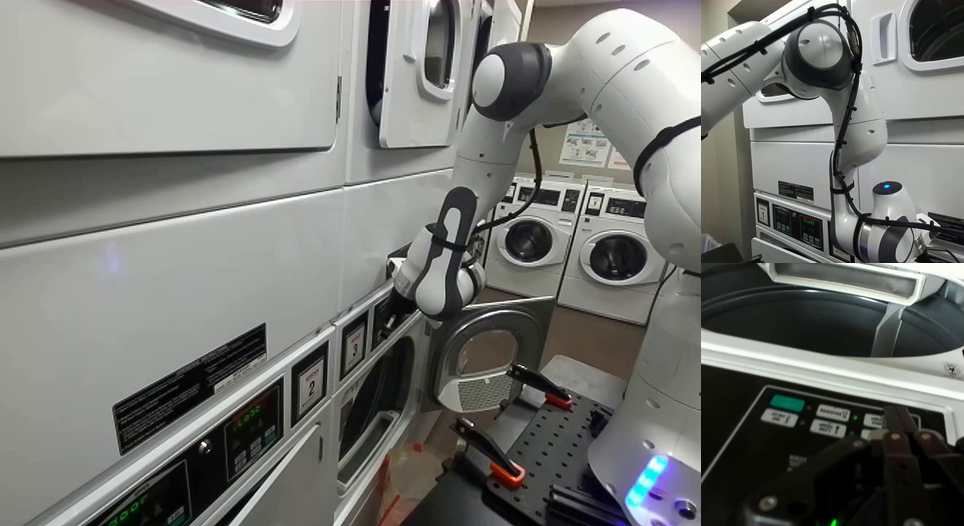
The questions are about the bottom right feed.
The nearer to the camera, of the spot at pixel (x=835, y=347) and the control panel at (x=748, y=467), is the control panel at (x=748, y=467).
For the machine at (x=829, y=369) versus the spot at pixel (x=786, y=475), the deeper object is the machine at (x=829, y=369).
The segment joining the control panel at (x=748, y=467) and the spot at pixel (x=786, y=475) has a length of six centimetres.
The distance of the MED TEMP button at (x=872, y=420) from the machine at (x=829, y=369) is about seven centimetres.
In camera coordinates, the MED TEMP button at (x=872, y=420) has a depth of nineteen centimetres.
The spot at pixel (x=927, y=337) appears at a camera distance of seventy-three centimetres.
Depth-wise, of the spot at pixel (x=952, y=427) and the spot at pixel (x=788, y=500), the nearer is the spot at pixel (x=788, y=500).
